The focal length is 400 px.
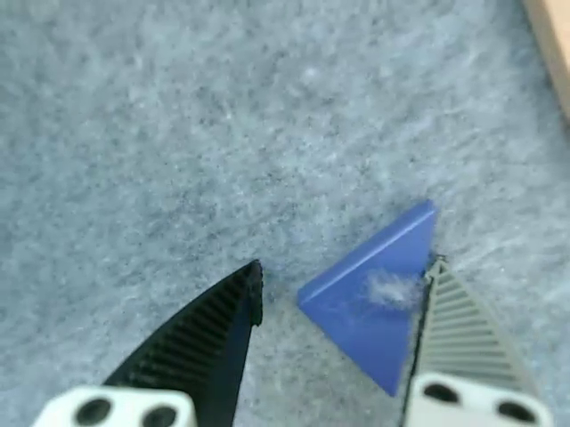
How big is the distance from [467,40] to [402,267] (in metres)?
0.059

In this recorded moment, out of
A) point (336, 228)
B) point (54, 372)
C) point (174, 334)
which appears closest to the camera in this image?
point (174, 334)

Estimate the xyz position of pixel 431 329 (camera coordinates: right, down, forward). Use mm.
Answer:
(33, 27, 92)

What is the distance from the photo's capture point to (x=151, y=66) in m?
0.102

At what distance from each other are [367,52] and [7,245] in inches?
4.71

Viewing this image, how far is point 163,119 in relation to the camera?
0.107 m

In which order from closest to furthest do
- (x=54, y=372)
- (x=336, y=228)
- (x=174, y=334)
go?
1. (x=174, y=334)
2. (x=336, y=228)
3. (x=54, y=372)

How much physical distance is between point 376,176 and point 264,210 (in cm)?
3.2

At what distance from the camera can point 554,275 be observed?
4.54 inches

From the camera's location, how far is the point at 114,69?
4.06 inches

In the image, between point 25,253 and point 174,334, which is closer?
point 174,334

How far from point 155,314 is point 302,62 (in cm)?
8.9

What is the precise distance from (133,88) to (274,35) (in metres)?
0.039

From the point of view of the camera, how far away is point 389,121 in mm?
103

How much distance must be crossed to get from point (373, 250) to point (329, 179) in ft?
0.076

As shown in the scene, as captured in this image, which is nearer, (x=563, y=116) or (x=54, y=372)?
(x=563, y=116)

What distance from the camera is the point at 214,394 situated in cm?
8.3

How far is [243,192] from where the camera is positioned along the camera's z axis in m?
0.113

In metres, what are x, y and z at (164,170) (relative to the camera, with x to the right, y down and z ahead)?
(-0.034, -0.012, 0.112)

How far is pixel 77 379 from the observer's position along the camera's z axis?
14.3 centimetres

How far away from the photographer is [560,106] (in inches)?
3.89

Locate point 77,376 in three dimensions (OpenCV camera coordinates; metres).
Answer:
(-0.073, 0.058, 0.142)

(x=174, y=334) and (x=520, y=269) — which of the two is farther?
(x=520, y=269)
